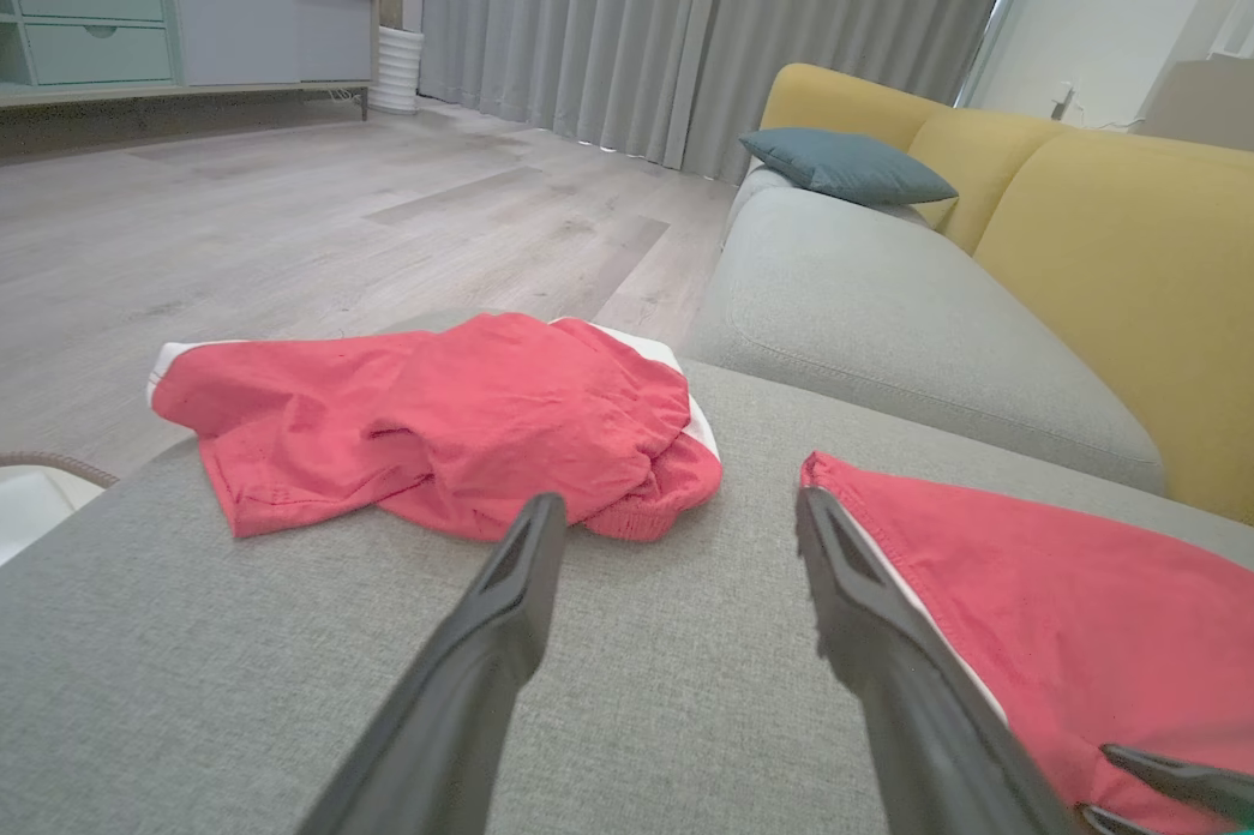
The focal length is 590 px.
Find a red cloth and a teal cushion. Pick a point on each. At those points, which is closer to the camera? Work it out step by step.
Red cloth: at (429, 424), depth: about 23.4 cm
Teal cushion: at (845, 166), depth: about 152.9 cm
Compare the depths: 23.4 < 152.9
Answer: red cloth
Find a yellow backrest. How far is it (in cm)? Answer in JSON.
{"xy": [1229, 271], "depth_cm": 69.4}
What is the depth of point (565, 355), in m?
0.270
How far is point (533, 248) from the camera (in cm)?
168.7
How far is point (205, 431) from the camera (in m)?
0.283
